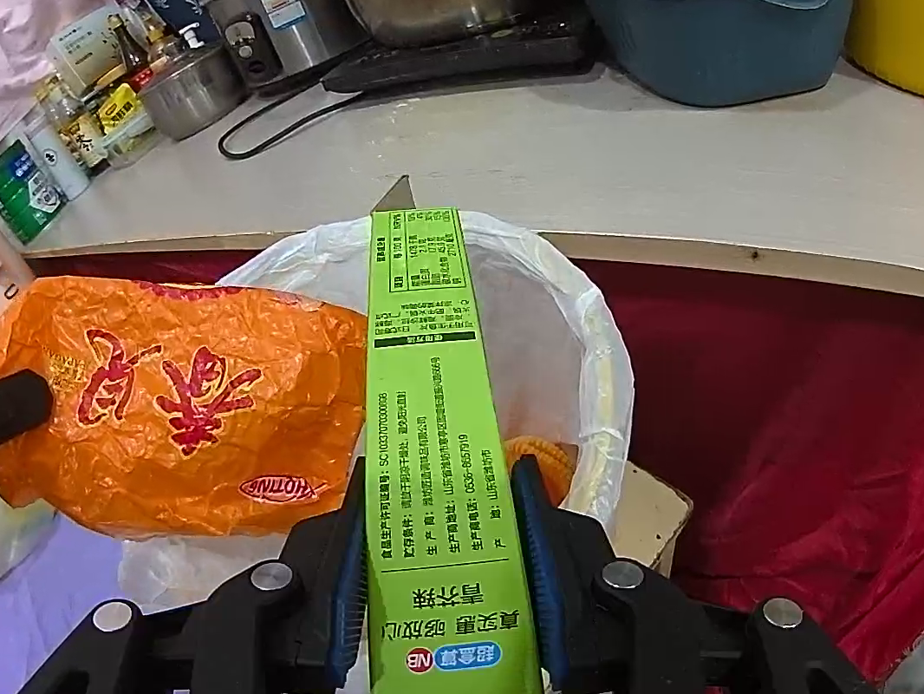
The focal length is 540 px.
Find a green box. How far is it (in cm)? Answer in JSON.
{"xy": [451, 625], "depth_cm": 8.1}
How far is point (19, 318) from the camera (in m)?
0.141
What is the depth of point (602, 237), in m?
0.257
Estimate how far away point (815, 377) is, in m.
0.356
